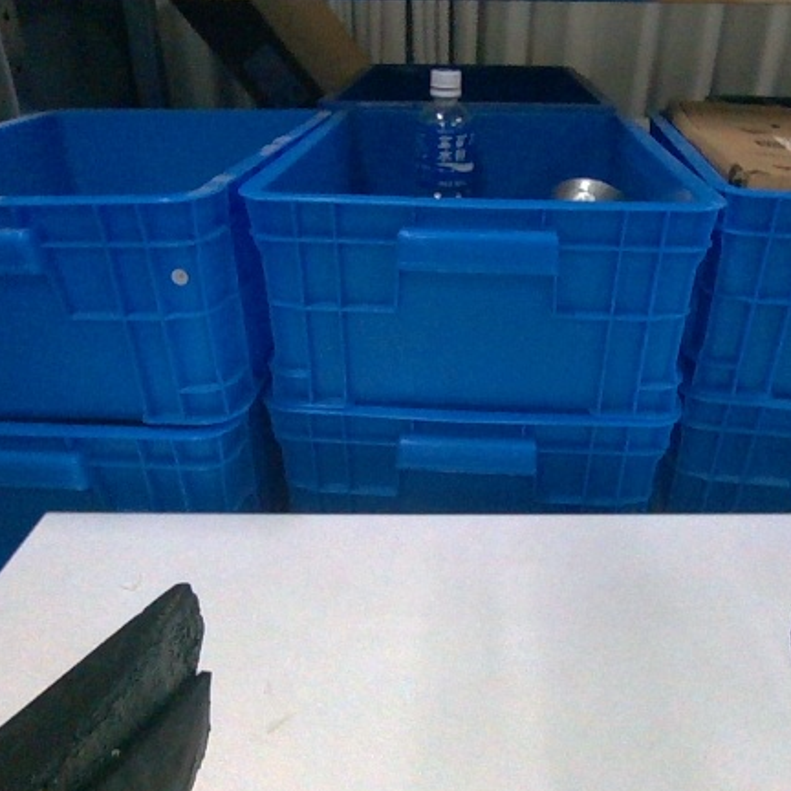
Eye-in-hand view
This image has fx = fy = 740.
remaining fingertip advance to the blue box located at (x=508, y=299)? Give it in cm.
39.8
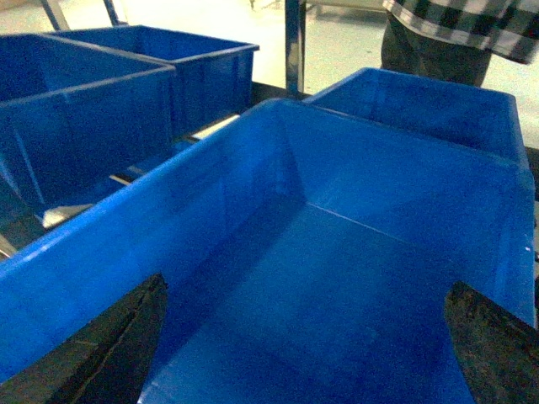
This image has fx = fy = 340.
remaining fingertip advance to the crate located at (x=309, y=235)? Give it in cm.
33.0
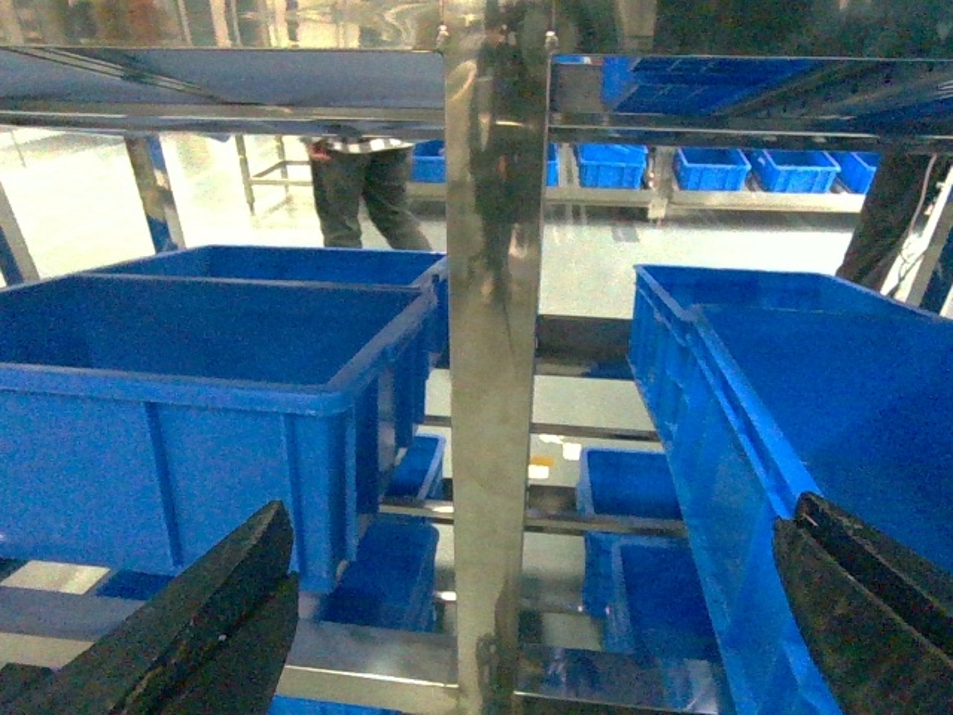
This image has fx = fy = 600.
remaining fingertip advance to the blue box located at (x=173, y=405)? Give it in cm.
26.2
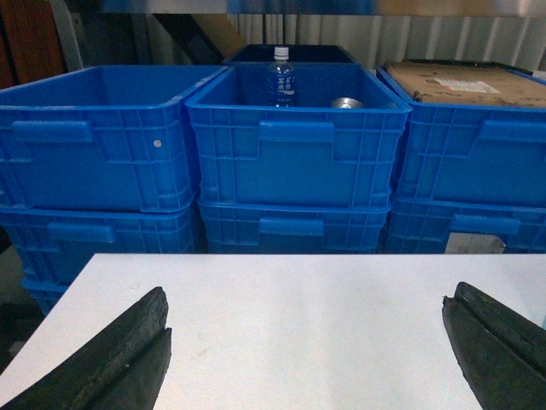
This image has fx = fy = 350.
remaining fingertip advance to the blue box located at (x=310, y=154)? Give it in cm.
39.8
